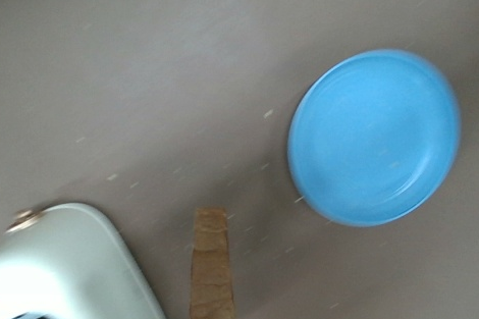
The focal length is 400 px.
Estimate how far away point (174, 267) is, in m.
0.504
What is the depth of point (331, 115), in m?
0.458
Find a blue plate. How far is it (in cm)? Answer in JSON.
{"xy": [375, 129], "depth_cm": 46.8}
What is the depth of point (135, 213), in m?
0.479
